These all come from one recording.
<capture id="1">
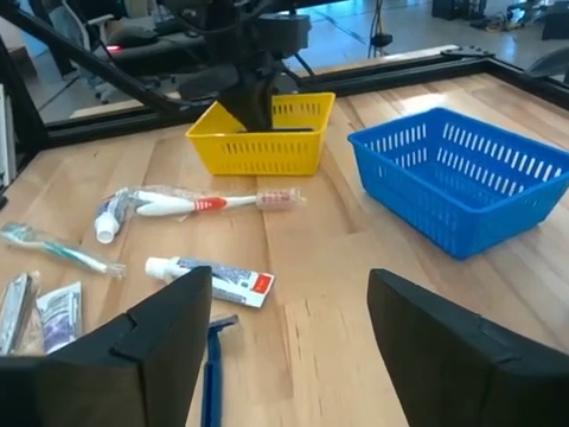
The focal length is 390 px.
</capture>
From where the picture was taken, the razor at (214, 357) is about 10 inches away.
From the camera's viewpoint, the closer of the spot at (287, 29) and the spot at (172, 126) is the spot at (287, 29).
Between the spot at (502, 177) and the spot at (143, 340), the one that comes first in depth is the spot at (143, 340).
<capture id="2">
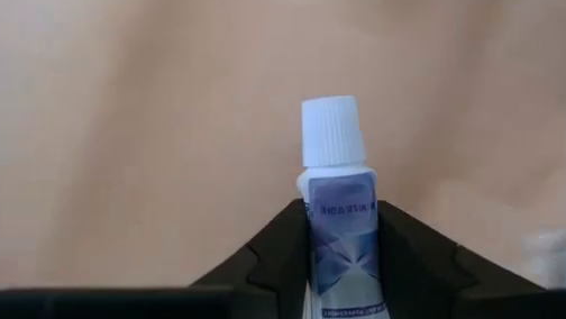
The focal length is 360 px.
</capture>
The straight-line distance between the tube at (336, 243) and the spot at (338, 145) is 1 inch.
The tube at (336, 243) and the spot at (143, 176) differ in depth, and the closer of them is the tube at (336, 243).
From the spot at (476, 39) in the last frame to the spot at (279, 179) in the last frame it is 4 inches.
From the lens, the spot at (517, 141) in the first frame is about 13 inches away.
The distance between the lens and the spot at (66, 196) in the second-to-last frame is 18 inches.
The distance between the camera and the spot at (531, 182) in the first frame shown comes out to 13 inches.
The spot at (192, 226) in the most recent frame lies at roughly 6 inches from the camera.
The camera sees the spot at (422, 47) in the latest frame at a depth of 6 inches.
